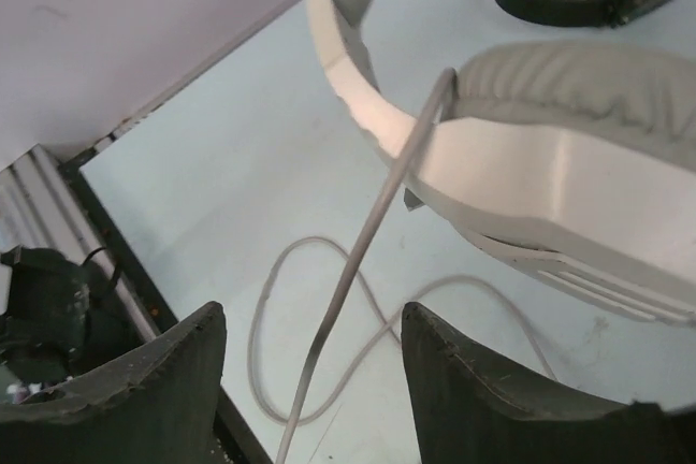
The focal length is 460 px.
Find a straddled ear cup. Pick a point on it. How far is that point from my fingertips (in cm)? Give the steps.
Where the fingertips would meet: at (311, 314), depth: about 14.9 cm
Straddled ear cup: at (669, 106), depth: about 9.3 cm
Forward = object depth - fingertip depth = 9.3 - 14.9 = -5.6 cm
Right of the fingertips: about 7.3 cm
Down from the fingertips: about -4.9 cm
Total distance = sqrt(forward^2 + right^2 + down^2) = sqrt((-5.6)^2 + 7.3^2 + (-4.9)^2) = 10.4 cm
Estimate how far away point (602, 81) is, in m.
0.099
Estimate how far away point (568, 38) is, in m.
0.475
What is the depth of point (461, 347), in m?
0.103
